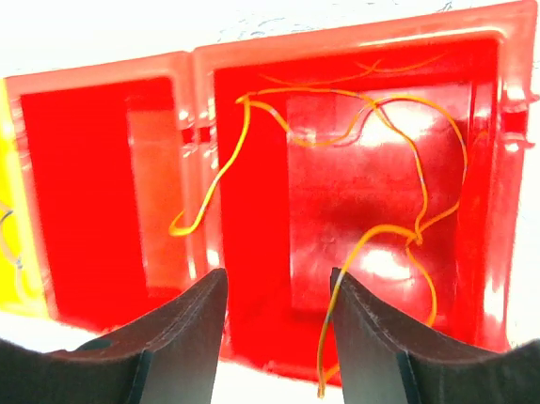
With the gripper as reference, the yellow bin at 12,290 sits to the left.
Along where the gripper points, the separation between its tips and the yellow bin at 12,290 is 0.069m.
